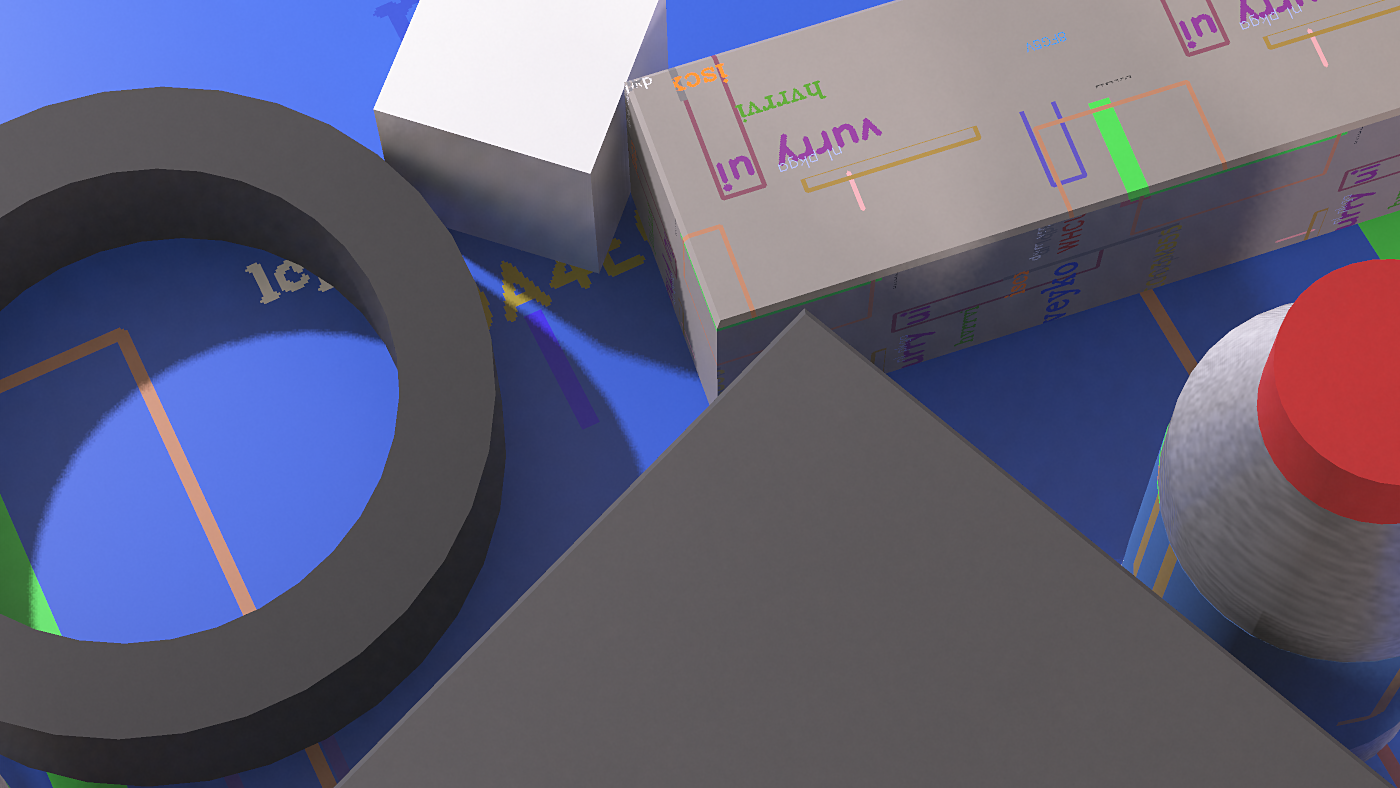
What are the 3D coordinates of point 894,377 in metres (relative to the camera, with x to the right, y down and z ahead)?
(0.030, -0.003, 0.484)

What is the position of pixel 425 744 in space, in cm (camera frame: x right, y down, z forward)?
(-3.3, 4.2, 37.1)

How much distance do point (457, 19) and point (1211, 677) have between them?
0.542ft

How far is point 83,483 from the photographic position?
18.83 inches

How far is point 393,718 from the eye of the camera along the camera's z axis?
46.3cm

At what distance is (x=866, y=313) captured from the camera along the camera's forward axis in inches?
18.09

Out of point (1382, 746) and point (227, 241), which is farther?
point (227, 241)

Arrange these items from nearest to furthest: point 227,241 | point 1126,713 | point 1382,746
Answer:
point 1126,713 < point 1382,746 < point 227,241

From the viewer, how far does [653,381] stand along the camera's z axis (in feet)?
1.59

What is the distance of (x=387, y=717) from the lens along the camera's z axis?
1.519ft

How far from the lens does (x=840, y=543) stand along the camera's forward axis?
0.38m

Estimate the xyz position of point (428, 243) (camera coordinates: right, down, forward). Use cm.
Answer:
(-4.1, -2.3, 46.7)

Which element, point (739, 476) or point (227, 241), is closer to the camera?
point (739, 476)

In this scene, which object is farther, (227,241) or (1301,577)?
(227,241)

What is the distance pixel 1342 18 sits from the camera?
465 mm

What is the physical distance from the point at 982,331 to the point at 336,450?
0.10 m

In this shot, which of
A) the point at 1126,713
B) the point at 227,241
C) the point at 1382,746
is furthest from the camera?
the point at 227,241

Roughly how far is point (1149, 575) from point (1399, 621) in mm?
43

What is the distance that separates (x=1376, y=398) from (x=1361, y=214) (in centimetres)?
12.1

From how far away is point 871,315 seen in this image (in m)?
0.46

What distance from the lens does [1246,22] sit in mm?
465

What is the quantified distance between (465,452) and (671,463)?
2.98 inches

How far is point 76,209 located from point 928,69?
13.3 cm
